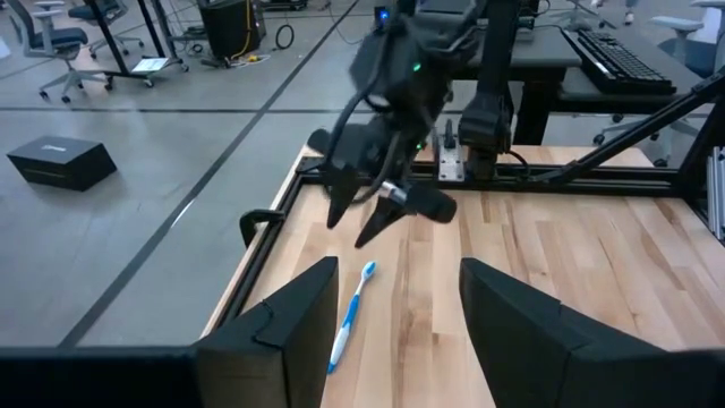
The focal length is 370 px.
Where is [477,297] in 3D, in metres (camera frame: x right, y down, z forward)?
(0.028, 0.022, 0.091)

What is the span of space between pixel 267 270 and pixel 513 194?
0.47 m

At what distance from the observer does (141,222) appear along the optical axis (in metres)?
2.04

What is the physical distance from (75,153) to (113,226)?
66.1cm

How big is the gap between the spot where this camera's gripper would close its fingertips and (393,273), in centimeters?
46.7

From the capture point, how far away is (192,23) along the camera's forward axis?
4456 millimetres

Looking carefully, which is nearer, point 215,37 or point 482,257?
point 482,257

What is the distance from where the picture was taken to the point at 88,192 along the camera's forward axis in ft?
7.55

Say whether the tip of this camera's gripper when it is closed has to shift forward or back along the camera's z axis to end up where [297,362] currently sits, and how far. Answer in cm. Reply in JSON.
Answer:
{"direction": "back", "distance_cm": 4.3}

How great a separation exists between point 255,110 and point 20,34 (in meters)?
2.27

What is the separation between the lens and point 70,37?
3392 millimetres

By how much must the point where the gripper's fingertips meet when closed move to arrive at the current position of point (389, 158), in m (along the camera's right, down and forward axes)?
(0.013, -0.069, 0.262)

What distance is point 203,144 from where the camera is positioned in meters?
2.69

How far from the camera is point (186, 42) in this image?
425.7 cm

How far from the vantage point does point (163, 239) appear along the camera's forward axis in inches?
75.56

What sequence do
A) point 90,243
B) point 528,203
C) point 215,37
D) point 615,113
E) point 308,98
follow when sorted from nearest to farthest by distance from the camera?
1. point 528,203
2. point 615,113
3. point 90,243
4. point 308,98
5. point 215,37

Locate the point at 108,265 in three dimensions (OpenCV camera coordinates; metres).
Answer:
(-1.275, 0.289, 1.797)

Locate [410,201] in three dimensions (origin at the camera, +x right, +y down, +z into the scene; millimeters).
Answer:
(46, -6, 377)

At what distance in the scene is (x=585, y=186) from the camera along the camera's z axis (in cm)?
68.4

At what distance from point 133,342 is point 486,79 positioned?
1595mm

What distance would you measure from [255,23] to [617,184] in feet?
14.77

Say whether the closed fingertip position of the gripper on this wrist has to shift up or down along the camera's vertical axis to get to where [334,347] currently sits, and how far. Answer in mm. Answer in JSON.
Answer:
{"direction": "down", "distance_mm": 161}

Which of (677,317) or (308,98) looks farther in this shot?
(308,98)

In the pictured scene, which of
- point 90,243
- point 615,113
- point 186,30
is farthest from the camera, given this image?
point 186,30

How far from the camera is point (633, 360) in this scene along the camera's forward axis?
0.149 ft

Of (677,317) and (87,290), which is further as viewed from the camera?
(87,290)

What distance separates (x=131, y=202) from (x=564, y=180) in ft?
7.66
